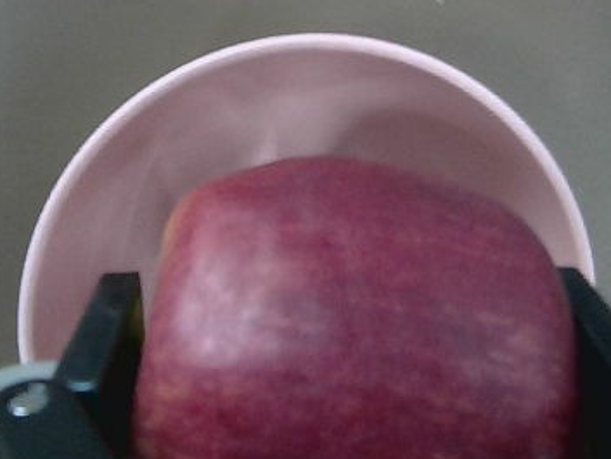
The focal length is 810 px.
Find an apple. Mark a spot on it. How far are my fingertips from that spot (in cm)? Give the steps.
Where the fingertips would meet: at (337, 312), depth ≈ 15.9 cm
Apple: at (359, 371), depth ≈ 10.9 cm
Ahead = object depth − fingertip depth = 10.9 − 15.9 = -5.0 cm
Right of the fingertips ≈ -0.1 cm
Down from the fingertips ≈ -0.4 cm
Distance = √(ahead² + right² + down²) = √((-5.0)² + (-0.1)² + (-0.4)²) = 5.0 cm
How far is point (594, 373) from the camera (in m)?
0.123
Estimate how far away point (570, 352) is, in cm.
12.3
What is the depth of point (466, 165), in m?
0.205
